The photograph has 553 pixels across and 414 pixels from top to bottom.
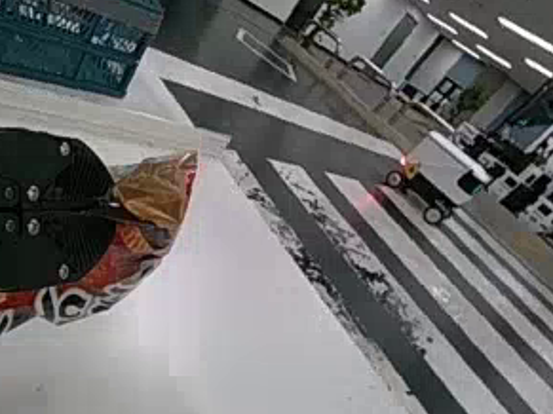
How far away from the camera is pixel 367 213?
347.6 centimetres

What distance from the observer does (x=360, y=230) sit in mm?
3077

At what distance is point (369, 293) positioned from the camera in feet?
7.91

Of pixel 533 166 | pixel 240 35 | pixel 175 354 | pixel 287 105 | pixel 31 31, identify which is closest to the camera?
pixel 175 354

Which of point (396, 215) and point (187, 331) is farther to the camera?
point (396, 215)

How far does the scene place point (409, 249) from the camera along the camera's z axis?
338.7 centimetres

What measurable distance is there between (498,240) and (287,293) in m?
6.17

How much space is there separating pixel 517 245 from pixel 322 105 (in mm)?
3528

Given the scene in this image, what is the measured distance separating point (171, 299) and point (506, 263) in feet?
18.12

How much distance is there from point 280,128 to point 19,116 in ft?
11.26

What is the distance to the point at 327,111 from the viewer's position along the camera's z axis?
583.8cm

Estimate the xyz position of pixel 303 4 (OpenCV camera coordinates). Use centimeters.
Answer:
(67.3, -524.7, 1073.2)

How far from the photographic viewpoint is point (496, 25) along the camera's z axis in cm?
867.7

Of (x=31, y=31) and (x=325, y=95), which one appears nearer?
(x=31, y=31)

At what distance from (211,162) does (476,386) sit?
2290 millimetres

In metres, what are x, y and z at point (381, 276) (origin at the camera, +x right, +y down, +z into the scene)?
(0.660, 0.443, 2.690)

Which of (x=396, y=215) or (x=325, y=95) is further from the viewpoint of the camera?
(x=325, y=95)

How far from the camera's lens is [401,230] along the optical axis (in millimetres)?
3649

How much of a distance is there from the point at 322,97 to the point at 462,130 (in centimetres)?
394.2

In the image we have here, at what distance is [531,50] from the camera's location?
8.59 m

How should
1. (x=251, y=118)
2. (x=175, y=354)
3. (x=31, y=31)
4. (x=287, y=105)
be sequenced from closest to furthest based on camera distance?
(x=175, y=354) < (x=31, y=31) < (x=251, y=118) < (x=287, y=105)

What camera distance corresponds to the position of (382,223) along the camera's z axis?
3.53 meters

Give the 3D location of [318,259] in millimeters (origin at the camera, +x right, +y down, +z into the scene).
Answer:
(231, 296, 2362)
